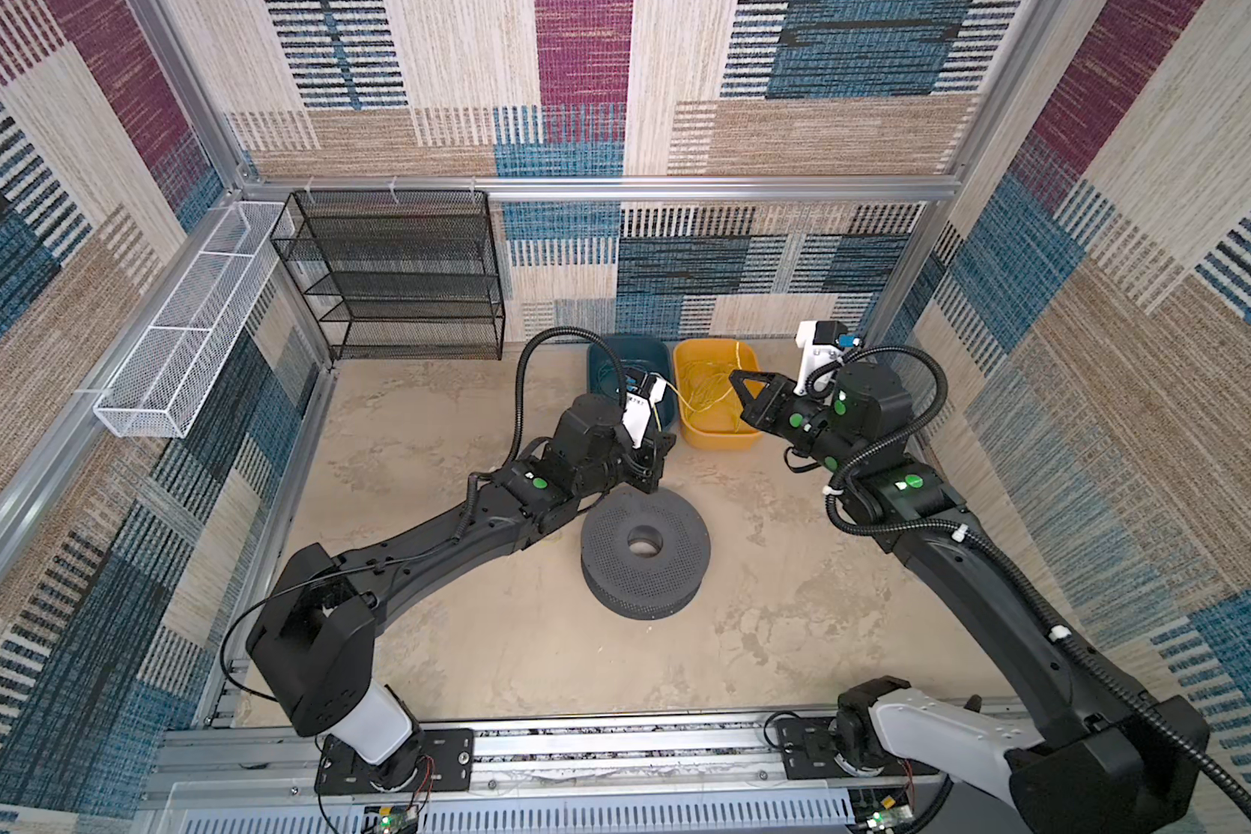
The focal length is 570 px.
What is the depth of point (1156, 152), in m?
0.65
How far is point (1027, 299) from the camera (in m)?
0.84
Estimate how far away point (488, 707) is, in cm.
78.5
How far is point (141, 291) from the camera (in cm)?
75.3
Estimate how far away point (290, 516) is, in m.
1.00
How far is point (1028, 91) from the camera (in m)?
0.85
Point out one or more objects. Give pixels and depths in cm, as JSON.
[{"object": "aluminium base rail", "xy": [671, 773], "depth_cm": 73.3}, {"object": "black wire shelf rack", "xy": [380, 273], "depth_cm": 112.2}]
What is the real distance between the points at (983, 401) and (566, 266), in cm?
76.9
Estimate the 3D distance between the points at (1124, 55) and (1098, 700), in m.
0.76
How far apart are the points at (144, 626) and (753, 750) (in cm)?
81.6
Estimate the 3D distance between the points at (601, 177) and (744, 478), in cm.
59.0
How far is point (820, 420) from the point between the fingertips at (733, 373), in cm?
14.5
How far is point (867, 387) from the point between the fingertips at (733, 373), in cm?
21.3
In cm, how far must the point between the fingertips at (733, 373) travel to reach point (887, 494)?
26.3
